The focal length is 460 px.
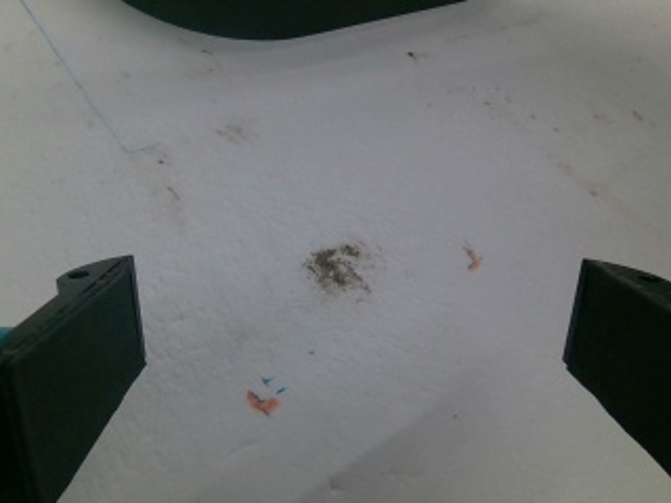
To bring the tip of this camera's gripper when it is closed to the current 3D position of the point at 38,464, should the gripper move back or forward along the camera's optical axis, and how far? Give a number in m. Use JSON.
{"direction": "back", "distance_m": 0.056}

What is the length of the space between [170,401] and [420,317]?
86 mm

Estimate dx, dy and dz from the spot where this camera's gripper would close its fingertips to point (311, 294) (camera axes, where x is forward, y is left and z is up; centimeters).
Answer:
(4.0, 1.1, -0.7)

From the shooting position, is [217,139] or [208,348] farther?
[217,139]

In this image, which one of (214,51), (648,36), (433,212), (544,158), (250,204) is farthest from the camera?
(648,36)

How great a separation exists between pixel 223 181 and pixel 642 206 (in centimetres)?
20.5

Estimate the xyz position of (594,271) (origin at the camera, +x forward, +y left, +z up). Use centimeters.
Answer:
(9.4, -5.2, -0.4)

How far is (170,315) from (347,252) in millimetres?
66

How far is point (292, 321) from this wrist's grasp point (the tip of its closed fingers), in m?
0.039

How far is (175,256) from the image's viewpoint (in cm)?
14.7

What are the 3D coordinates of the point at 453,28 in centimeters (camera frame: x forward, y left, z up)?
(29.5, -7.5, 14.3)

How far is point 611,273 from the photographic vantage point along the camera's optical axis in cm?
9.1

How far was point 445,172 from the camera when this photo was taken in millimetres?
208

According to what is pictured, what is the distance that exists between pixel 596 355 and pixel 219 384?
3.69 inches

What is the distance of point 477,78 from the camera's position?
265 mm

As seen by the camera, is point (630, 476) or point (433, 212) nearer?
point (630, 476)

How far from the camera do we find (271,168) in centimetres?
18.1

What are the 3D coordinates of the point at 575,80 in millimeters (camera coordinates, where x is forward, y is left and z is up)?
(296, -152, 108)

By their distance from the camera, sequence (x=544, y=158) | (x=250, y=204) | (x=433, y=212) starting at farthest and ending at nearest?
(x=544, y=158), (x=433, y=212), (x=250, y=204)

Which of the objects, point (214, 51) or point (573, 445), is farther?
point (214, 51)

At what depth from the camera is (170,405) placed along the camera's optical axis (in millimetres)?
122

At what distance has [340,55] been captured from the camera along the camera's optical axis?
0.242m

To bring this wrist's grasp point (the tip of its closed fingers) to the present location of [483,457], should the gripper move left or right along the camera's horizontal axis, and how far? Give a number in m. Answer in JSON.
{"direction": "right", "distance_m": 0.041}

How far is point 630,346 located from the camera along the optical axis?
0.085 metres

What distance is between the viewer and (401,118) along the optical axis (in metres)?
0.223

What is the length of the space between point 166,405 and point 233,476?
2.6 centimetres

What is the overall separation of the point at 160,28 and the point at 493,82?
184 mm
